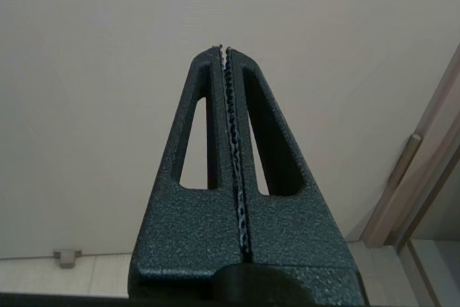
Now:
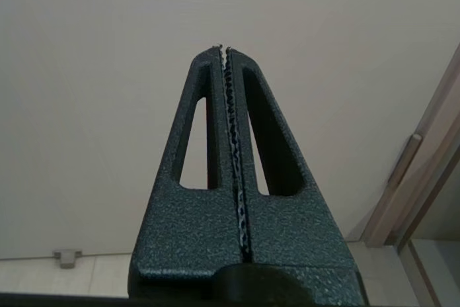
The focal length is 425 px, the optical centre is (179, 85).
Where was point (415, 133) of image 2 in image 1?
[414, 134]
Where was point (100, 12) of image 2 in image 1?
[98, 13]
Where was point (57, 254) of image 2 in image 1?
[56, 253]
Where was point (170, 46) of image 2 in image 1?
[169, 47]
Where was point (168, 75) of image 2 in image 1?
[167, 75]
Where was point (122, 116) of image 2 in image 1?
[121, 116]
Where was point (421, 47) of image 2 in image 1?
[420, 47]
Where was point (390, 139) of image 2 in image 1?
[389, 140]
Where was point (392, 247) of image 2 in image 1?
[392, 247]
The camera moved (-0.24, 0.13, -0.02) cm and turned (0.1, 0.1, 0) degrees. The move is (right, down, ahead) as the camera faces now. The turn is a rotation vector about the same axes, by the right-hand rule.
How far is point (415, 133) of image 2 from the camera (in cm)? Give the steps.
Same point in image 1: (414, 134)
Lens distortion: small
Corrected for the turn = (414, 134) rotated by (-0.1, -0.1, 0) degrees = (413, 135)
Shift in x = 413 - 415 = -2 px, too small to triangulate
Estimated depth ~ 70.0 cm
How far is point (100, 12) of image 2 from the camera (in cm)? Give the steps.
Same point in image 1: (98, 13)
Lens distortion: small
Corrected for the turn = (98, 13) rotated by (-0.1, -0.1, 0) degrees = (97, 14)
Shift in x = 97 - 100 = -3 px, too small to triangulate
Estimated depth ~ 53.1 cm
